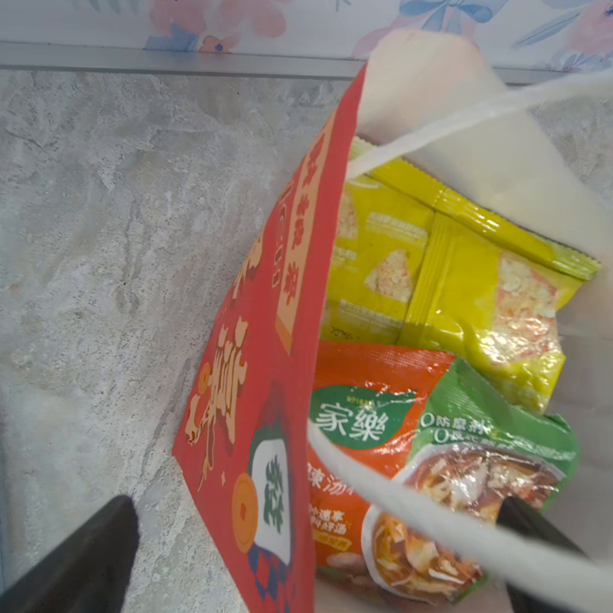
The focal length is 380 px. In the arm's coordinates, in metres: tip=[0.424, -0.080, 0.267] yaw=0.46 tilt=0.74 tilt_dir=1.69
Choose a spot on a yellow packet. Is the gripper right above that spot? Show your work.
Yellow packet: pixel (487, 300)
Spot straight below the gripper: (303, 502)
Gap right in the image ≈ 0.076 m
Gap up in the image ≈ 0.062 m
Image right, in the arm's axes = (cos(yaw), sin(yaw)) = (cos(0.46), sin(0.46)) = (0.896, 0.444)
Image up, in the arm's axes = (-sin(yaw), cos(yaw)) = (-0.444, 0.896)
Move = gap right × image right + gap up × image up = 0.076 × (0.896, 0.444) + 0.062 × (-0.444, 0.896) = (0.041, 0.089) m
Goal = tip + move = (0.424, -0.080) + (0.041, 0.089) = (0.465, 0.009) m
Length of the move = √(0.041² + 0.089²) = 0.098 m
Lined up (within 0.02 m)? 0.098 ≥ 0.02, so no
